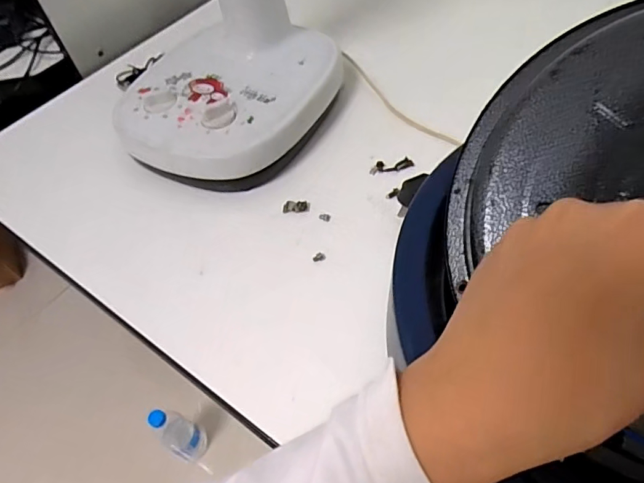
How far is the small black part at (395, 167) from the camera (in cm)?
40.8
